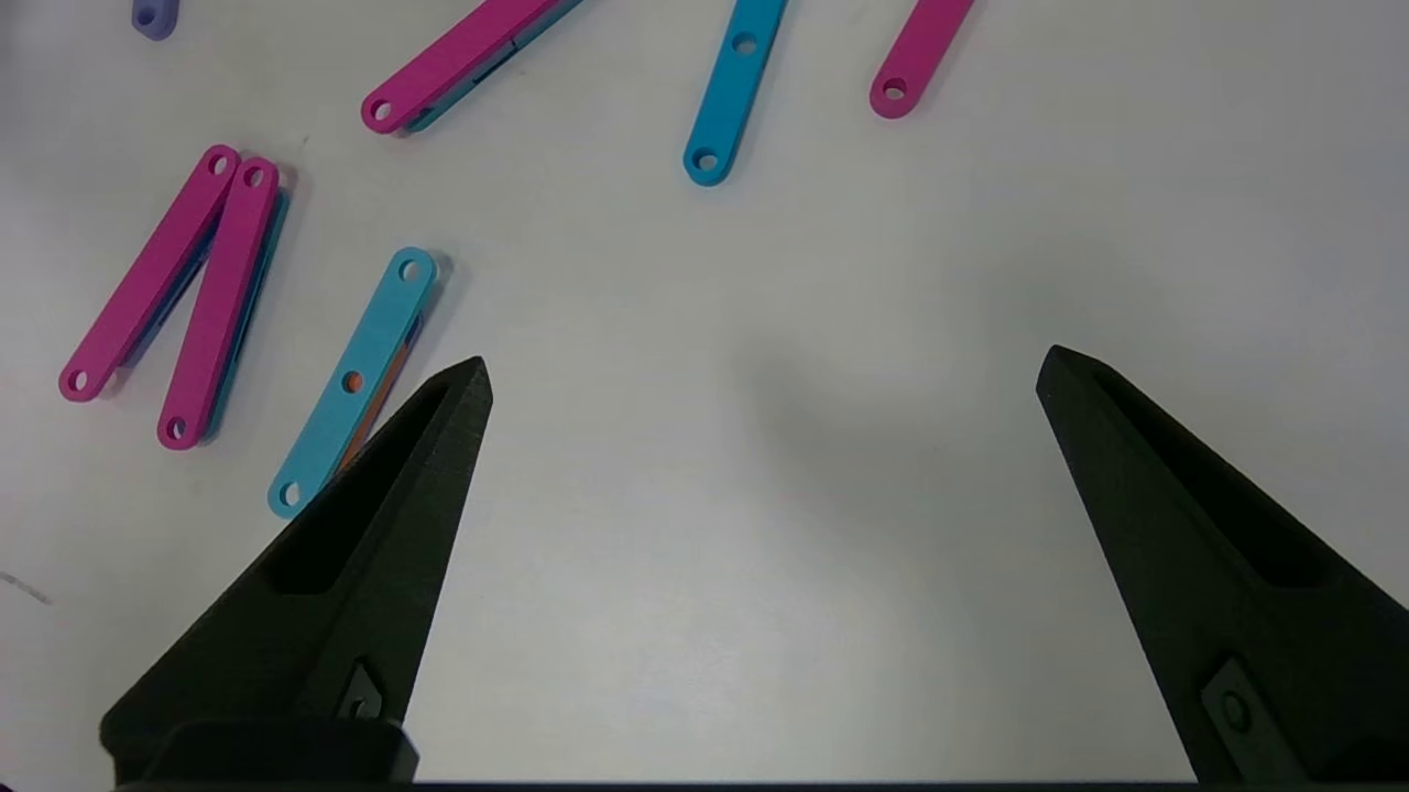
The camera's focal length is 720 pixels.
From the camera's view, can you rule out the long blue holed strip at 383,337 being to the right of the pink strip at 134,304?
No.
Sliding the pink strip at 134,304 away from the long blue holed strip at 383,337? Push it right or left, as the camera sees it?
Left.
